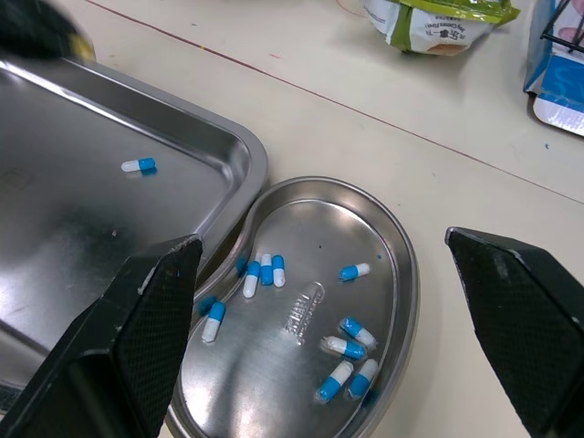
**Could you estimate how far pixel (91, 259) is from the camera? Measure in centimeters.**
21.3

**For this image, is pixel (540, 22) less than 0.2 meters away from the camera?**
no

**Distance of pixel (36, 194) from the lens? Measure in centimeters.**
23.4

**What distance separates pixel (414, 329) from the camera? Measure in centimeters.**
19.1

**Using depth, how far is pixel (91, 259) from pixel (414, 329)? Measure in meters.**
0.192

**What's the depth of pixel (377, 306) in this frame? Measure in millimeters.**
211

